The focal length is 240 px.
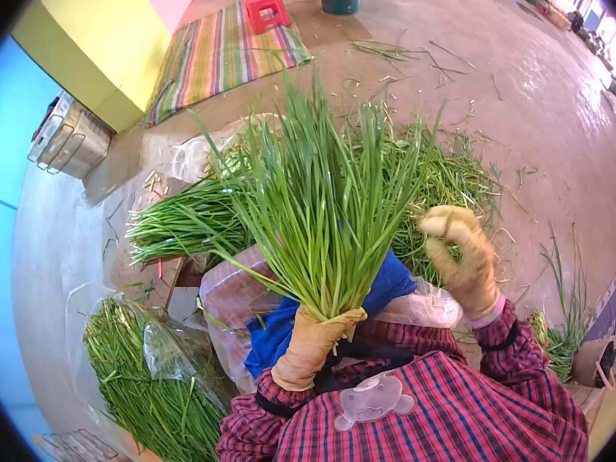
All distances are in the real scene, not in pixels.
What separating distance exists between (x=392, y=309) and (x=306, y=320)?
0.445 ft

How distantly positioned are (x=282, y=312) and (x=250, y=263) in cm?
9.7

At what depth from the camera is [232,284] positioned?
1.261ft

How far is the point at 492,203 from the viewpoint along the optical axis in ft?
2.477

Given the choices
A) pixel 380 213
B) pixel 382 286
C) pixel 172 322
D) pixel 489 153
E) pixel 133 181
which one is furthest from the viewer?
pixel 133 181

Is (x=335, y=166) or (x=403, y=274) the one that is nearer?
(x=335, y=166)

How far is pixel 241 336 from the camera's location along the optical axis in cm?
37.7

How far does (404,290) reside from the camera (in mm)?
338

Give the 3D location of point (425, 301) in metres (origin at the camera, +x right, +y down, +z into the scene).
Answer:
(0.188, 0.115, 0.336)

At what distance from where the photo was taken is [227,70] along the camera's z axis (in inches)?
42.06

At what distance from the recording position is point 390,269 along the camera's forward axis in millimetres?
354

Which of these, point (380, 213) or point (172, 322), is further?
point (172, 322)

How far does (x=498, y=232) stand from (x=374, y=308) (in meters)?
0.767

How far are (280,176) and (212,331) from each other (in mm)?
312

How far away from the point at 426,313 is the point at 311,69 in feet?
3.824

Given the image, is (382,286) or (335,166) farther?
(382,286)

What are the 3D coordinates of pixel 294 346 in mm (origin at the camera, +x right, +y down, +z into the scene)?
(-18, 146, 275)

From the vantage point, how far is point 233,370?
37.5cm

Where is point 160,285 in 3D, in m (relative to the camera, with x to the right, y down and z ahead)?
(-0.416, 0.155, 0.563)

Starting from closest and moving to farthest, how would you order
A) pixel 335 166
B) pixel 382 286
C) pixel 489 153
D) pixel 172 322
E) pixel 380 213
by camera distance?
pixel 380 213 < pixel 335 166 < pixel 382 286 < pixel 172 322 < pixel 489 153

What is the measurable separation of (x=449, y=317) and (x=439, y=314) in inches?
1.00

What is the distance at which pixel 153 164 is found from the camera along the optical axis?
3.330 ft

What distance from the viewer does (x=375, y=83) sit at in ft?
3.096
